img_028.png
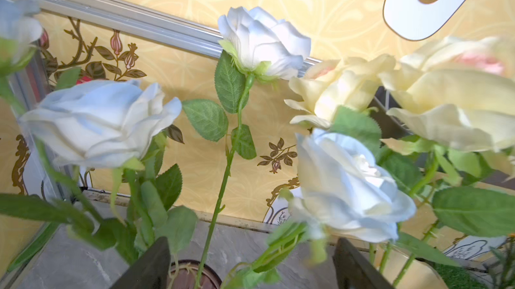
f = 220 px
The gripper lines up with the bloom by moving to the left.
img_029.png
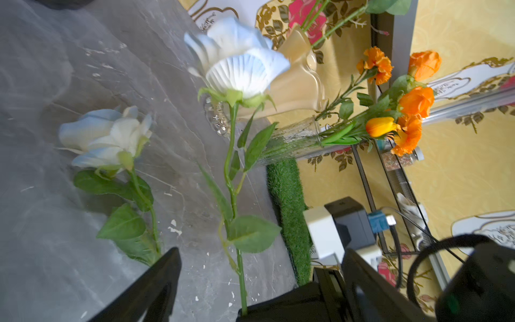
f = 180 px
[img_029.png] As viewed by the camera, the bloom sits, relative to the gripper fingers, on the left.
